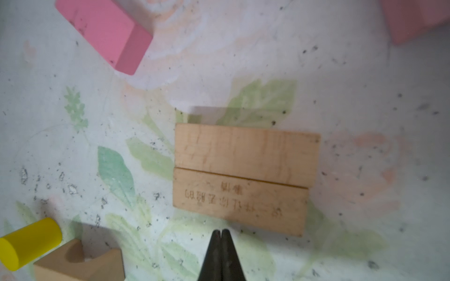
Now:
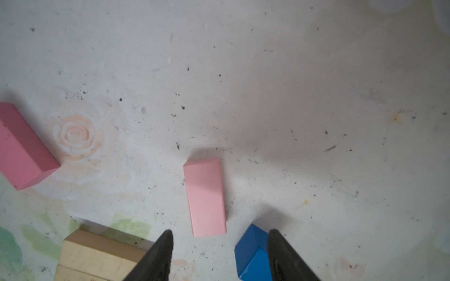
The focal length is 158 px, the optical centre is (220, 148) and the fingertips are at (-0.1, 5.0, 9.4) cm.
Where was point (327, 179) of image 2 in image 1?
out of view
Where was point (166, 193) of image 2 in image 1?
[316, 4]
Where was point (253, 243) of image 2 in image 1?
out of view
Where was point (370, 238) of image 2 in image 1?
out of view
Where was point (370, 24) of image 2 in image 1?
out of view
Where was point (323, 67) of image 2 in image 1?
out of view
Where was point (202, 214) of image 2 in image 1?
out of view
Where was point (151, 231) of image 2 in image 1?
[298, 92]
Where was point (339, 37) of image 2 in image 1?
out of view
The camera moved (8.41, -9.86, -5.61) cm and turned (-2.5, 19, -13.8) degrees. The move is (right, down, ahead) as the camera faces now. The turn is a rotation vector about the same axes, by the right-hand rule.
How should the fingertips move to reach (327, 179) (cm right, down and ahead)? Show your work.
Same point in image 1: out of view, so can't triangulate
Depth ~ 14.4 cm
Right of the camera ~ 9.8 cm
Down from the camera ~ 2.6 cm
Offset = (right, down, depth) - fingertips = (9.8, 2.6, 14.4) - (-0.1, 5.0, 9.4) = (9.9, -2.4, 5.0) cm
Would the fingertips close on that exact spot? no
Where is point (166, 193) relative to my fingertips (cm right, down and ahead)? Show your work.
Same point in image 1: (316, 4)
Lens distortion: small
Without the rotation = (316, 4) rotated by (2.5, -19, 13.8) degrees = (284, 33)
Parallax in y = 33 - 193 = -160 px
Pixels from centre = 33 - 148 = -115 px
Depth = (focal length * move down - pixels from centre * move ahead) / parallax = (158 * (-9.86) - (-115) * (-5.61)) / (-160) = (-1557.88 - 645.15) / (-160) = -2203.03 / (-160) = 13.8 cm
Right of the camera ~ -4.7 cm
Down from the camera ~ 3.7 cm
Offset = (right, down, depth) - fingertips = (-4.7, 3.7, 13.8) - (-0.1, 5.0, 9.4) = (-4.6, -1.3, 4.4) cm
Would the fingertips close on that exact spot? no
